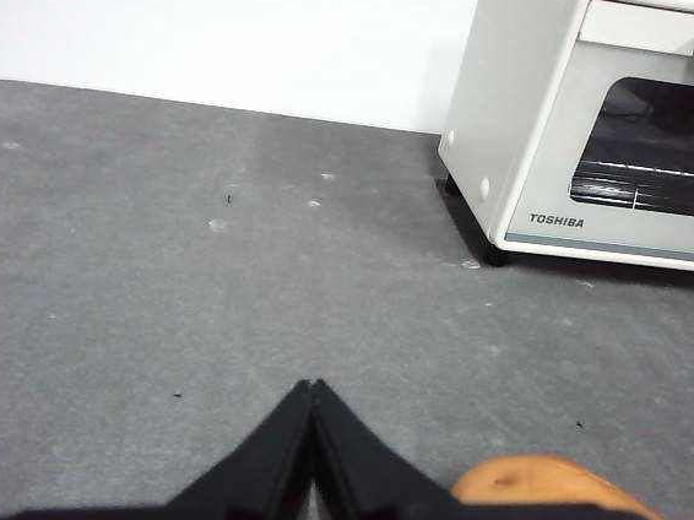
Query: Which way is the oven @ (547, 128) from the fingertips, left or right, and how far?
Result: 15.5 cm right
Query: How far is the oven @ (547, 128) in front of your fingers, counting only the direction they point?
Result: Approx. 27.7 cm
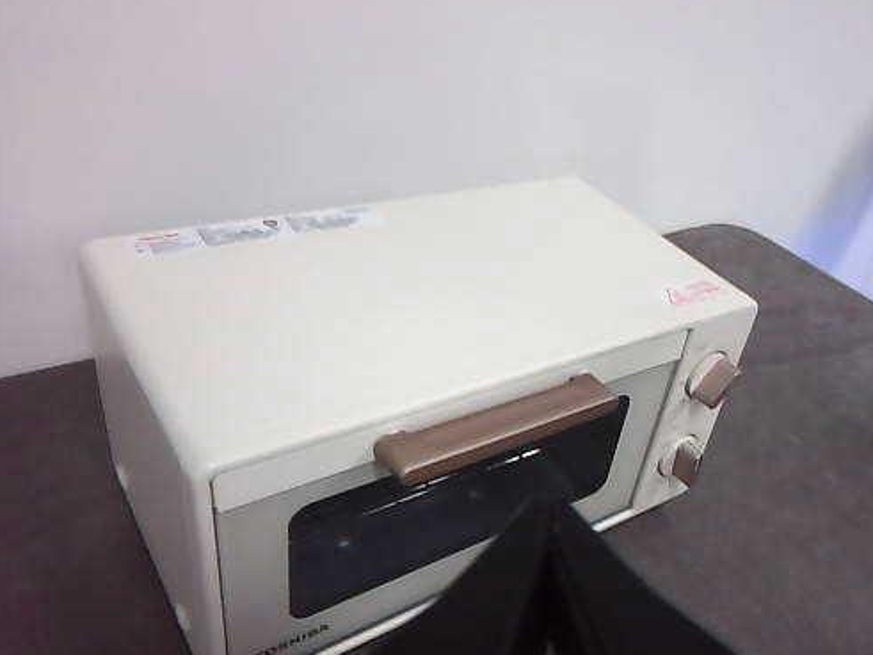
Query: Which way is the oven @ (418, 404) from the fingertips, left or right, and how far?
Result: 6.3 cm left
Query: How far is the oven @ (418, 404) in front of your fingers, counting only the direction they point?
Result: Approx. 25.3 cm
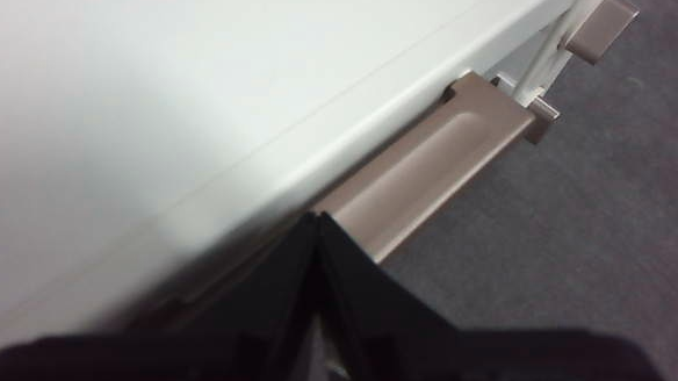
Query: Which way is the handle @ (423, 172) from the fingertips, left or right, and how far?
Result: 3.0 cm right
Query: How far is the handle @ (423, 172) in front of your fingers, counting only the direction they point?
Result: Approx. 3.2 cm
